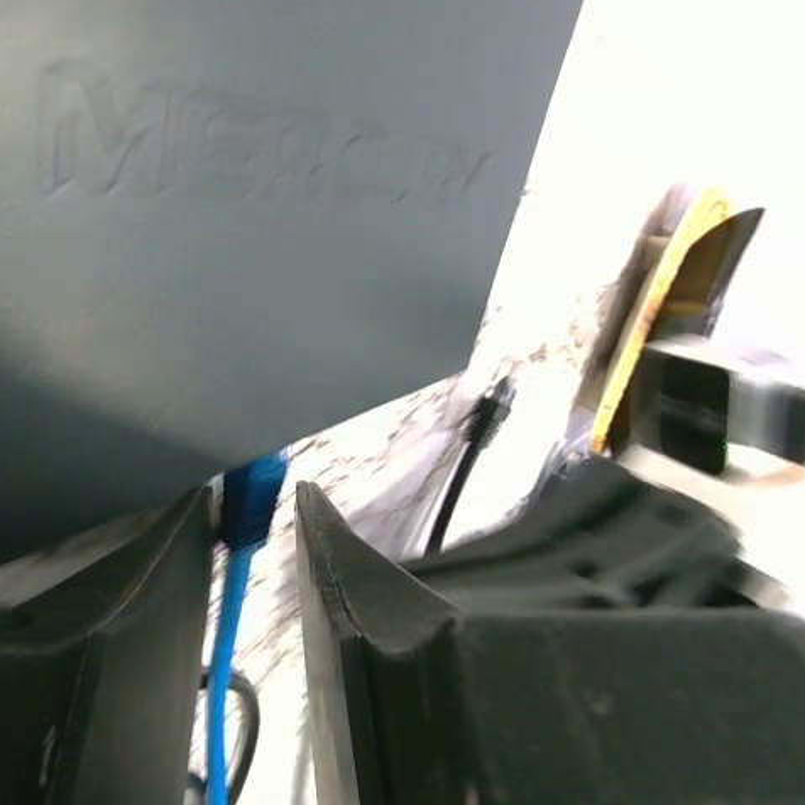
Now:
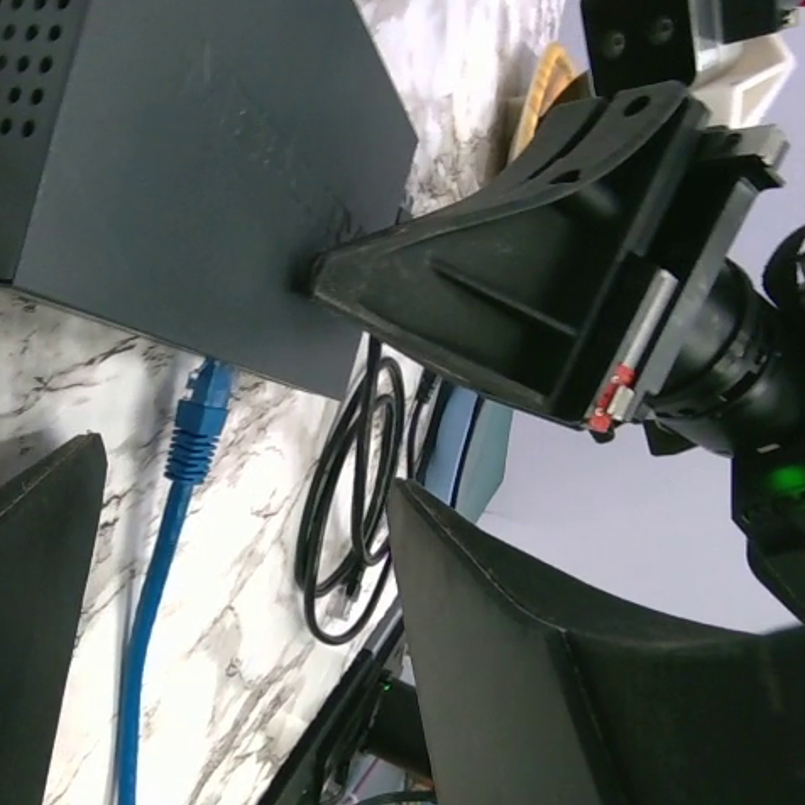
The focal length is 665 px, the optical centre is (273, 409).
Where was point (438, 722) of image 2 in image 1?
on the gripper
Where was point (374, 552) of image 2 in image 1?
hidden
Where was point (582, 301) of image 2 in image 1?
hidden
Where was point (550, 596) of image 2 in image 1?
on the gripper
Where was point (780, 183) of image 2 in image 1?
out of view
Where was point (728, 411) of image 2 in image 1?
out of view
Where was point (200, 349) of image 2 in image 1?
moved
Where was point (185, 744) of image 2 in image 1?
out of view
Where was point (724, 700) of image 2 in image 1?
on the gripper
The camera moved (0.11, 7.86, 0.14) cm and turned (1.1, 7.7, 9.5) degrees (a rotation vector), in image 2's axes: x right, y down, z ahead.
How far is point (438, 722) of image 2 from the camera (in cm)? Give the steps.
Same point in image 1: it moves with the camera, so can't triangulate
Depth by eye ≈ 10.5 cm
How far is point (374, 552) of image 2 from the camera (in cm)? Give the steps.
Same point in image 1: hidden, so can't triangulate
Depth by eye ≈ 41.4 cm
